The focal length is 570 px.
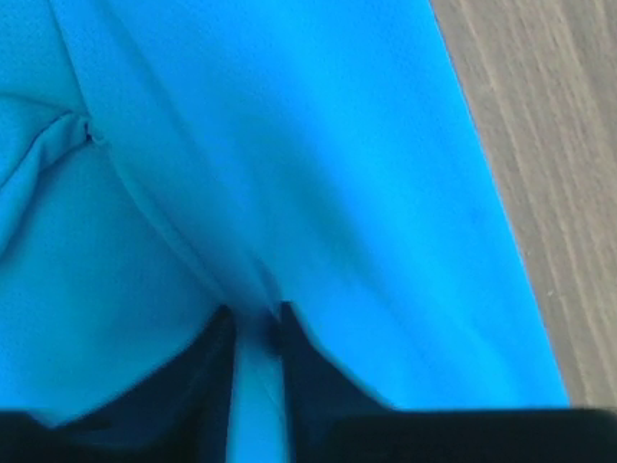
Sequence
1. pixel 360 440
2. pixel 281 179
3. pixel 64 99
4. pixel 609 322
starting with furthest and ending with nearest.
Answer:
1. pixel 609 322
2. pixel 281 179
3. pixel 64 99
4. pixel 360 440

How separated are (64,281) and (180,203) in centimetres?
3.4

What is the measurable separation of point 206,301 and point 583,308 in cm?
12.5

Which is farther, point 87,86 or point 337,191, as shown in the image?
point 337,191

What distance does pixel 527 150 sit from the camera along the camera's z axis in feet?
0.54

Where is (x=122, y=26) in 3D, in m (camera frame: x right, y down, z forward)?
(-0.039, -0.043, 0.118)

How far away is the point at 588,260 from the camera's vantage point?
7.27 inches

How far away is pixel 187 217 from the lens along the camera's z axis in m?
0.14

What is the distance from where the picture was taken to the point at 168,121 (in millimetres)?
128

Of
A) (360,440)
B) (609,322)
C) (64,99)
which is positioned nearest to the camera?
(360,440)

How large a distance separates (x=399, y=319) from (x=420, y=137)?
0.05 meters

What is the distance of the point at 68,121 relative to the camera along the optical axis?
121 mm

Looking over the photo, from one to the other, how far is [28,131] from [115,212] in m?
0.03

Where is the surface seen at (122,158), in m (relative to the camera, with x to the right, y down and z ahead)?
(-0.043, -0.017, 0.128)

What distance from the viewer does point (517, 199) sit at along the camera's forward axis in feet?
0.55

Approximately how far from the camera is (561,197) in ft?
0.57

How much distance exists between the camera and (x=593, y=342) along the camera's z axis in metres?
0.20

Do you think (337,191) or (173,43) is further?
(337,191)

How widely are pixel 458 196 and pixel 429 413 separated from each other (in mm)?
129

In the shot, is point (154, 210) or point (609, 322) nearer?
point (154, 210)

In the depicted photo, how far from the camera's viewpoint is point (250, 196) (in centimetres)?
14.1

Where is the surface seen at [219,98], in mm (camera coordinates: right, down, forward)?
(-20, -30, 129)

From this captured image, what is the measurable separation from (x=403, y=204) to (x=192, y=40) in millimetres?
68
